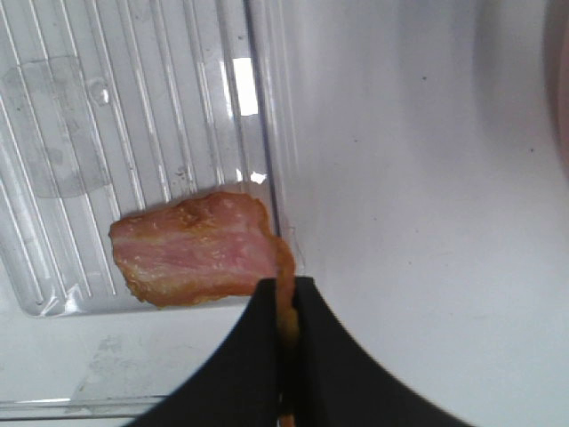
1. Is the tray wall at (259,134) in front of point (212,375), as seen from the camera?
Nope.
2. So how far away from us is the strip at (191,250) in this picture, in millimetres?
About 173 millimetres.
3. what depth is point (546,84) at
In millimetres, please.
About 152 millimetres.
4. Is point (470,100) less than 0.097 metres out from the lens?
Nope.
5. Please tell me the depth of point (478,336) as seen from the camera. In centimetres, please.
About 18.7 centimetres.
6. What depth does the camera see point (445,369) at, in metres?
About 0.193 metres.
